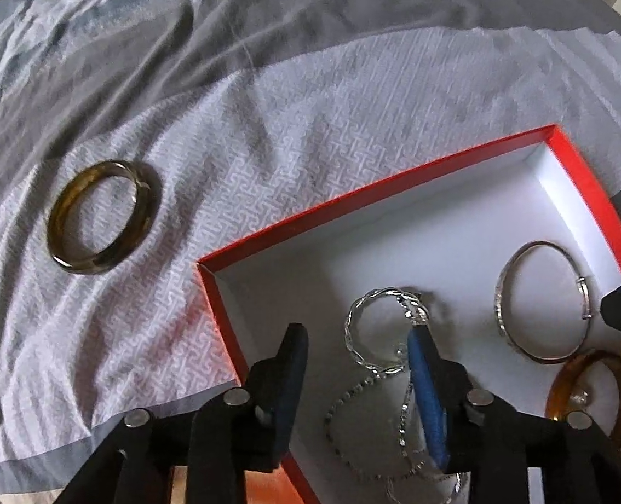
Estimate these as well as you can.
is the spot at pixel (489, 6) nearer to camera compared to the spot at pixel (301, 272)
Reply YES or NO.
NO

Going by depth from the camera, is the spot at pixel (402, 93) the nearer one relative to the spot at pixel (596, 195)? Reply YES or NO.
NO

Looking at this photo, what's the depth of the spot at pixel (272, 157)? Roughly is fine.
18 cm

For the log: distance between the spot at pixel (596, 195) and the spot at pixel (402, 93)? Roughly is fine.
14 cm

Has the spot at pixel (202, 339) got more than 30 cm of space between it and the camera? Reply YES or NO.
NO

